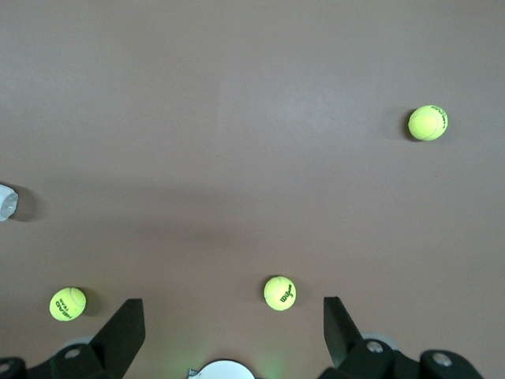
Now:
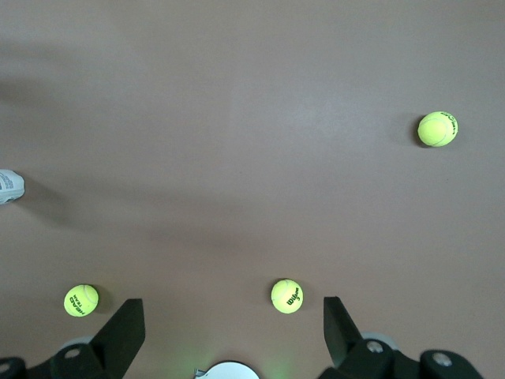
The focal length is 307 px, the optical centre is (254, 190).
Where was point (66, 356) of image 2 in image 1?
on the gripper
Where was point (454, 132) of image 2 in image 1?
[445, 126]
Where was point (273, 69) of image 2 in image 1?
[262, 62]
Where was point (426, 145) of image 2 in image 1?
[416, 139]
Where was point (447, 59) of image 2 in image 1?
[436, 52]
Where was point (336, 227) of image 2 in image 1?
[328, 222]
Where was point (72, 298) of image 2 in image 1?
[59, 302]
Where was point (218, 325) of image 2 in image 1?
[211, 324]
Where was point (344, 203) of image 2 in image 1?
[336, 198]
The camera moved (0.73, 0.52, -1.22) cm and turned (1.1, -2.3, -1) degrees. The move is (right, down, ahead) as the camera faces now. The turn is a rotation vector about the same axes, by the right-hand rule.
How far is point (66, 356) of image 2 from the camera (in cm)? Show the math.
Same point in image 1: it moves with the camera, so can't triangulate
Depth ≈ 10.1 cm
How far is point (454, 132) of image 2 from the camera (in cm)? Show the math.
Same point in image 1: (445, 126)
Lens distortion: small
Corrected for the turn = (445, 126) rotated by (-1.1, 2.3, 1) degrees = (463, 134)
Disparity in x = 463 - 454 = 9 px, too small to triangulate
Depth ≈ 56.9 cm
